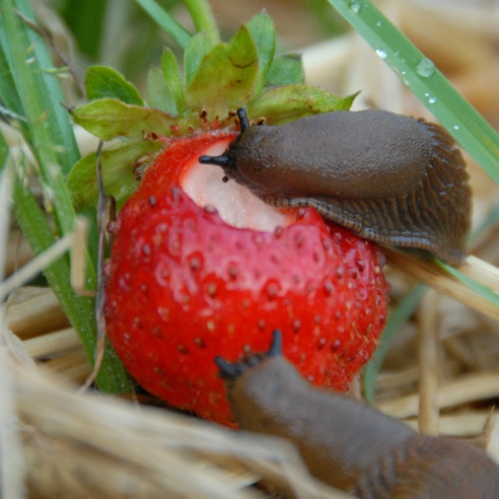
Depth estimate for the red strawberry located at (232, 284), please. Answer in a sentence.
Seen from the camera, the red strawberry located at (232, 284) lies at a depth of 14.8 cm.
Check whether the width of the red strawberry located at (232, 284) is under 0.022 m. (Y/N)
N
